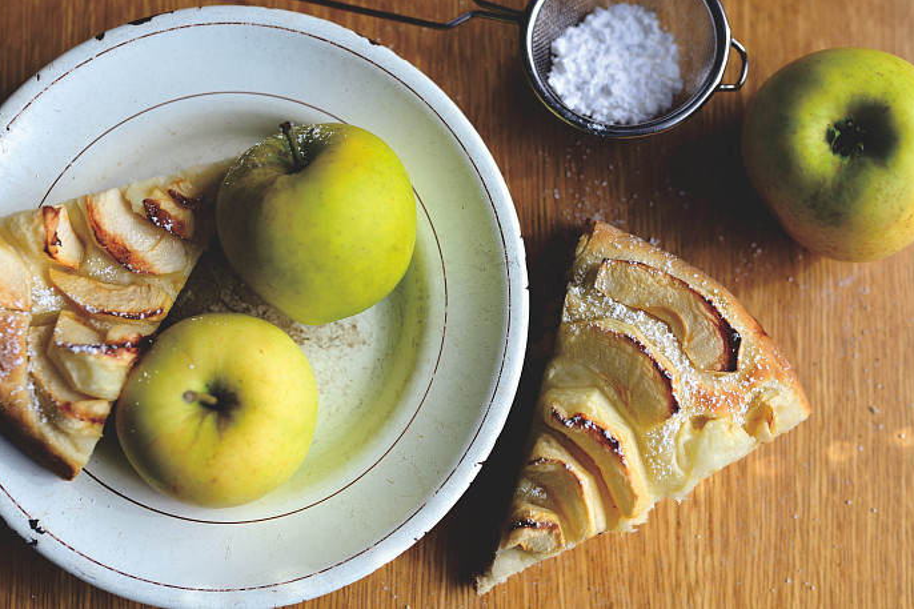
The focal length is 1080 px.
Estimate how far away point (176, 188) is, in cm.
35.4
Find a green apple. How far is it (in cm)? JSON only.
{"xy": [853, 152], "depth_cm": 36.3}
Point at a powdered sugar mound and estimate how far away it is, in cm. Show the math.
Location: (617, 65)
Edges: (553, 64), (680, 69)
Span in pixels = √((680 - 553)² + (69 - 64)²) = 127 px
True span ≈ 4.6 cm
Distance from the camera = focal length · true span / span in pixels = 1080 · 4.6 / 127 = 39.1 cm
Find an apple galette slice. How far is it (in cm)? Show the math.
Location: (638, 397)
Edges: (484, 592), (718, 285)
Span in pixels = √((718 - 484)² + (592 - 285)²) = 386 px
True span ≈ 12.9 cm
Distance from the camera = focal length · true span / span in pixels = 1080 · 12.9 / 386 = 36.1 cm
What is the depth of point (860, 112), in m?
0.365
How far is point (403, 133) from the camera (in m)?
0.370
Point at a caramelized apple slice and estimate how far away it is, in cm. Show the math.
Location: (673, 311)
Edges: (604, 260), (736, 356)
Span in pixels = √((736 - 604)² + (356 - 260)²) = 163 px
True span ≈ 5.5 cm
Distance from the camera = focal length · true span / span in pixels = 1080 · 5.5 / 163 = 36.4 cm
